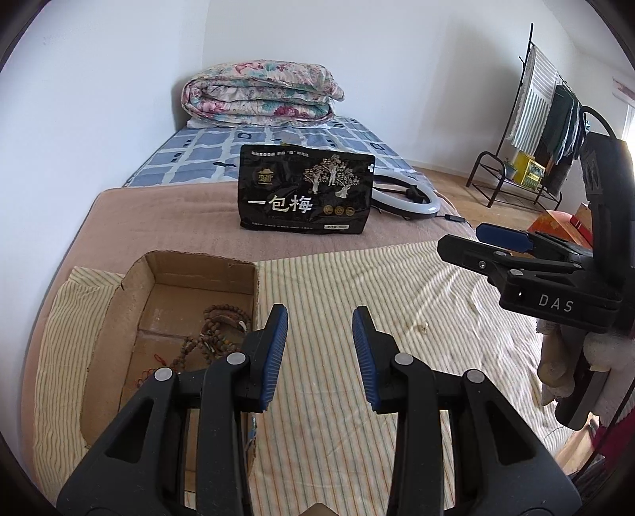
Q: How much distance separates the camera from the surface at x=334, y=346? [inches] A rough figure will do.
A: 11in
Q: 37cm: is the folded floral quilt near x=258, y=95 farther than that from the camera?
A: Yes
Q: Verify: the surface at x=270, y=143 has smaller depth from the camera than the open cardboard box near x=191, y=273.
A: No
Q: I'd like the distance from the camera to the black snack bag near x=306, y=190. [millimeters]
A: 416mm
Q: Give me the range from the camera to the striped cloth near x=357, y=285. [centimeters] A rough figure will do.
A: 37cm
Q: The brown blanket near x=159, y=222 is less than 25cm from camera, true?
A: No
